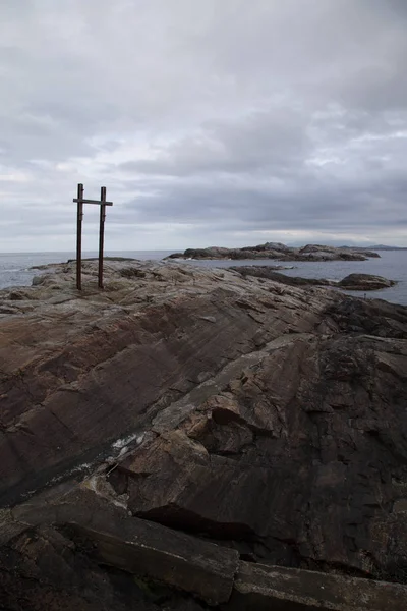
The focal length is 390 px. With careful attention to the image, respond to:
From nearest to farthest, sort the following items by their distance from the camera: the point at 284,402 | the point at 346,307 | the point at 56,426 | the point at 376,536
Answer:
the point at 376,536 → the point at 56,426 → the point at 284,402 → the point at 346,307

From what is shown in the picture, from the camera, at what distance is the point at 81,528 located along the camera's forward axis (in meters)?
4.86

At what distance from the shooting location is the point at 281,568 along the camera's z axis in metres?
4.68

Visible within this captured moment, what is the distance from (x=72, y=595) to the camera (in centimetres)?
420

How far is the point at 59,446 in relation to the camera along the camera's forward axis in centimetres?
642

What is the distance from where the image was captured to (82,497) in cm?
540

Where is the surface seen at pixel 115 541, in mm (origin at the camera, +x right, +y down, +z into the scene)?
(-1061, 2839, 4734)

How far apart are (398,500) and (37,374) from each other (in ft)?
21.6

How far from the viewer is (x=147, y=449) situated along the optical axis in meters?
6.36

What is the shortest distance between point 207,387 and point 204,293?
4.63 m

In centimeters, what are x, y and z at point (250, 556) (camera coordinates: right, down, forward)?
(64, 339, 530)

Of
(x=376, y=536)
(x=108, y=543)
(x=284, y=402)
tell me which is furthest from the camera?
(x=284, y=402)

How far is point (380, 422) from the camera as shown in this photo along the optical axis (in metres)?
8.10

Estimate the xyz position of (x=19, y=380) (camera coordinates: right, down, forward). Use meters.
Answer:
(-3.29, 1.34, 7.04)

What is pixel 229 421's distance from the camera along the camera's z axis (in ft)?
24.5

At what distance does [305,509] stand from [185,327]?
5.70m

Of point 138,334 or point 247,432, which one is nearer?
point 247,432

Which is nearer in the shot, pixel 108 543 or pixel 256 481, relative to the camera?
pixel 108 543

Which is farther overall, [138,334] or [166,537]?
[138,334]

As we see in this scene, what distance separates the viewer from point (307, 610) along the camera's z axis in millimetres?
4207

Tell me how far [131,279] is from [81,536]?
35.2ft

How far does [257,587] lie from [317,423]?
13.6 feet

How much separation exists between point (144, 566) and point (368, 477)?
4105mm
